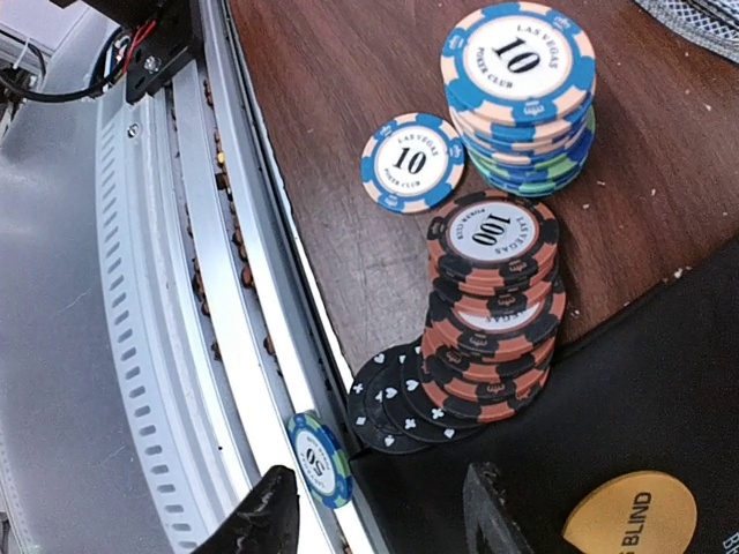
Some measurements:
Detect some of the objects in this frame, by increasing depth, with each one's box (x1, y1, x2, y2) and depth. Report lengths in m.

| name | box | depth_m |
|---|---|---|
| green blue poker chip | [441, 2, 596, 127] | 0.084 |
| black mat | [352, 240, 739, 554] | 0.093 |
| green blue poker chip | [473, 160, 585, 197] | 0.105 |
| black poker chip | [373, 352, 482, 444] | 0.114 |
| black poker chip | [401, 340, 479, 431] | 0.115 |
| black poker chip | [348, 345, 428, 455] | 0.118 |
| green blue poker chip | [288, 412, 353, 509] | 0.130 |
| green blue poker chip | [361, 113, 465, 214] | 0.138 |
| silver metal rail | [201, 1, 388, 554] | 0.147 |

